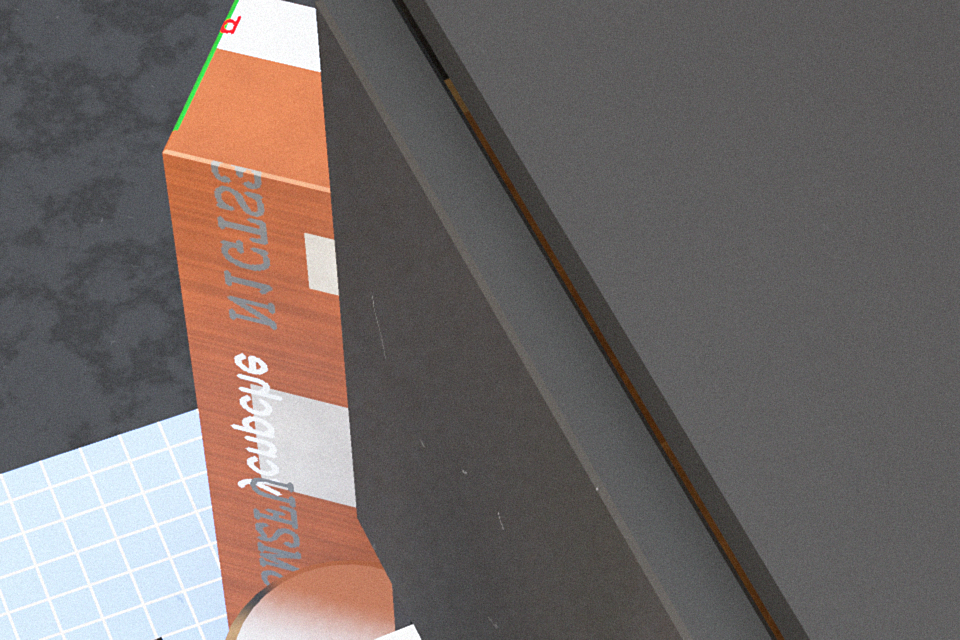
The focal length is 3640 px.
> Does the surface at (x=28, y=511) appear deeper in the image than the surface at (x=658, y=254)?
Yes.
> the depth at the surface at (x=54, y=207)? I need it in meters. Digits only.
2.339
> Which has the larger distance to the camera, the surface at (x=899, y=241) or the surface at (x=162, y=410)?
surface at (x=162, y=410)
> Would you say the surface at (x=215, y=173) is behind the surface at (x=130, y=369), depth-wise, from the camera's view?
No.
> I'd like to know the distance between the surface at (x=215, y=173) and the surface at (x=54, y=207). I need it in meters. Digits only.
1.450
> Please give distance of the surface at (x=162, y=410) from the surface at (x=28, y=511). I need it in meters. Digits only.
1.125
